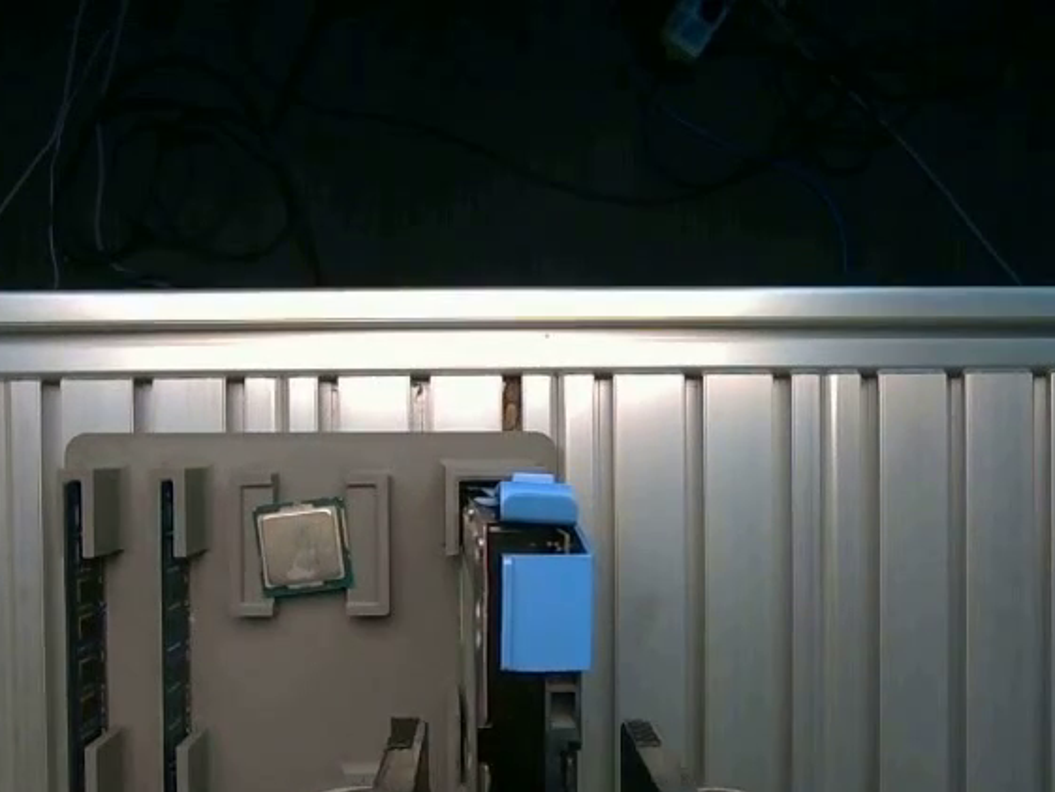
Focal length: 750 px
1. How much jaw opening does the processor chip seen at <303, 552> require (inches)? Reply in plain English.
The estimated width of the processor chip seen at <303, 552> is 1.4 inches.
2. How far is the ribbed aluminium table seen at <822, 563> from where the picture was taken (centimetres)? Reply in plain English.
The ribbed aluminium table seen at <822, 563> has a depth from the camera of 33.0 centimetres.
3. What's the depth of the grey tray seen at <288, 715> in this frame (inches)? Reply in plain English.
The range from the camera to the grey tray seen at <288, 715> is 12.4 inches.
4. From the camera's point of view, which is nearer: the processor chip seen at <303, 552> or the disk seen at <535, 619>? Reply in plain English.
Depth-wise, of the processor chip seen at <303, 552> and the disk seen at <535, 619>, the nearer is the disk.
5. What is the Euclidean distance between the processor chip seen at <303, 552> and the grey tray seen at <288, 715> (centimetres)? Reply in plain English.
The Euclidean distance from the processor chip seen at <303, 552> to the grey tray seen at <288, 715> measures 7.3 centimetres.
